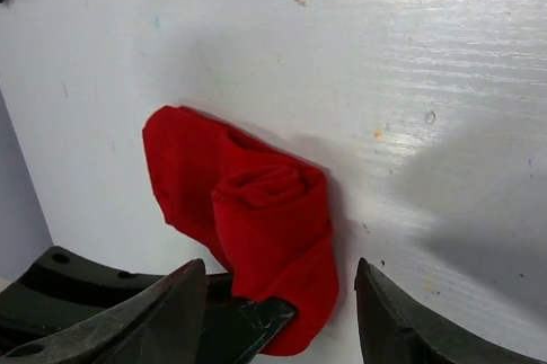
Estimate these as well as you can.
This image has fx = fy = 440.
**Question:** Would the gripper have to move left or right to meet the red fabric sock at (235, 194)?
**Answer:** Left.

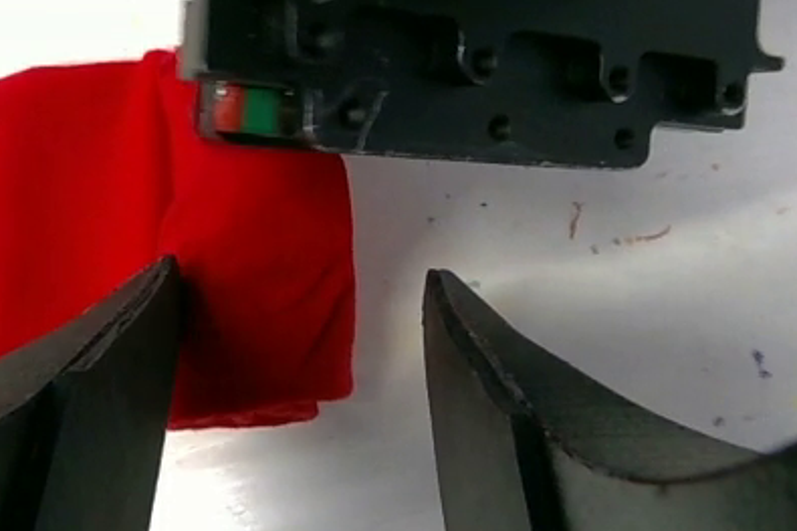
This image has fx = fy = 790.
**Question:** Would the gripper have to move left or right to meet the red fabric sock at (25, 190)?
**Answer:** Left.

